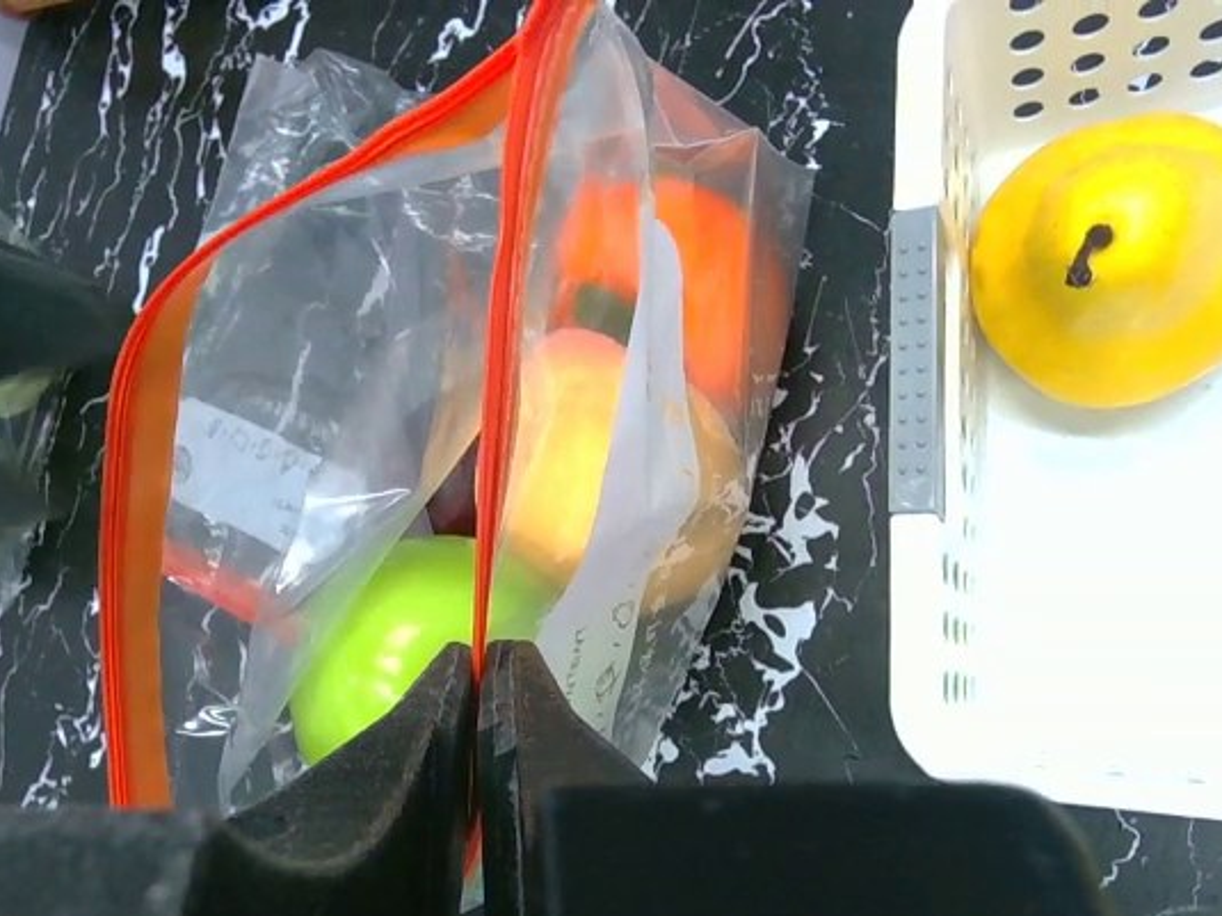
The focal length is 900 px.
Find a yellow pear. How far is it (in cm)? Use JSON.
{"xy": [1115, 250], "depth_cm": 19.9}
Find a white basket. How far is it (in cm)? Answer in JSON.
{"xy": [1074, 553], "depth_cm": 26.7}
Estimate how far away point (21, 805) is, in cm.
50.4
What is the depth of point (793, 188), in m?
0.318
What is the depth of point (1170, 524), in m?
0.256
